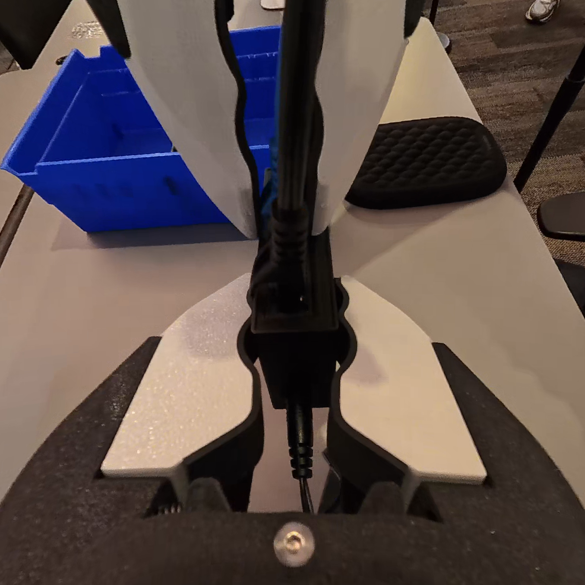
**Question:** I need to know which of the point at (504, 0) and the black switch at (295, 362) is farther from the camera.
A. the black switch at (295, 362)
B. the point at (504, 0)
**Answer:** B. the point at (504, 0)

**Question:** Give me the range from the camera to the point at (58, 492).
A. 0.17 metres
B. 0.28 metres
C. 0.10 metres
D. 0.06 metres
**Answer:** D. 0.06 metres

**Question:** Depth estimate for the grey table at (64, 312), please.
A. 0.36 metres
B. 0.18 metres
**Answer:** A. 0.36 metres

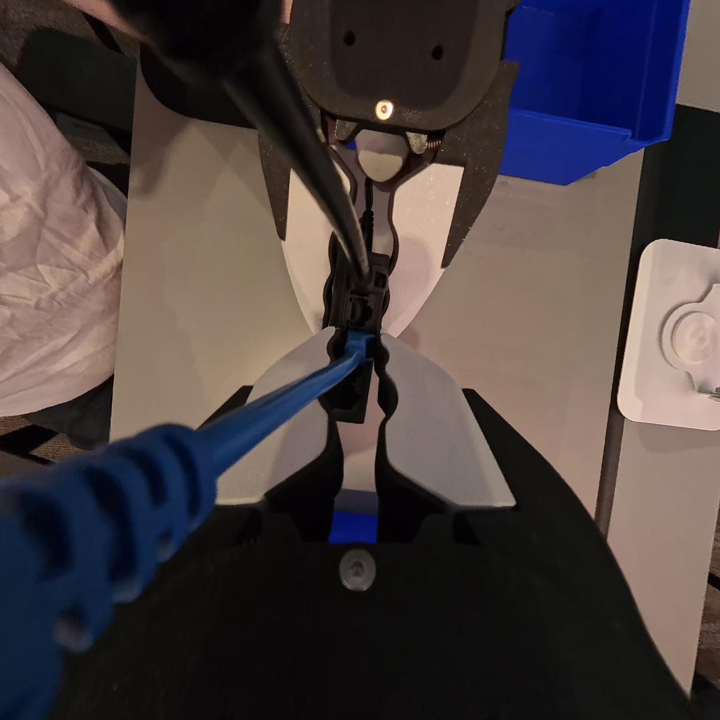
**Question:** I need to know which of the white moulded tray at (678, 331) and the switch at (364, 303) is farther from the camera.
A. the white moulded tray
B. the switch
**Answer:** A. the white moulded tray

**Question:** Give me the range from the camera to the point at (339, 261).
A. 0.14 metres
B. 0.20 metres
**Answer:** A. 0.14 metres

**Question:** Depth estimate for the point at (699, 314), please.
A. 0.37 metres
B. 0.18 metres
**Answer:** A. 0.37 metres

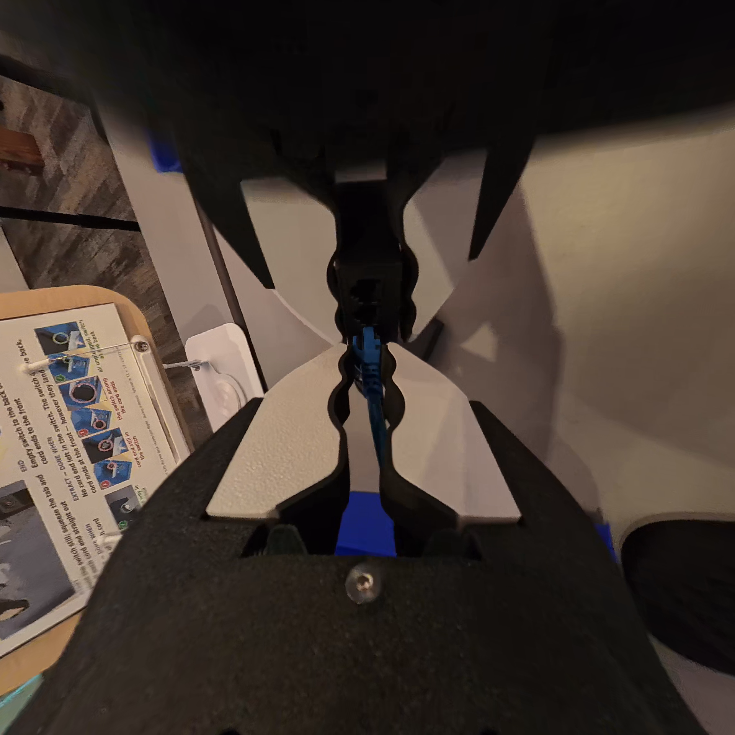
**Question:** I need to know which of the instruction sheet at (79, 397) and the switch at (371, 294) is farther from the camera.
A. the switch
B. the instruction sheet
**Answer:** B. the instruction sheet

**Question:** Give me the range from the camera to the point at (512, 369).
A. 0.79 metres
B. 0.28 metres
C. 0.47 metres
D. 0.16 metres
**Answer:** B. 0.28 metres

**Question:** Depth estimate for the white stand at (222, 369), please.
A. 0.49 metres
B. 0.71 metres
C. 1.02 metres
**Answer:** A. 0.49 metres

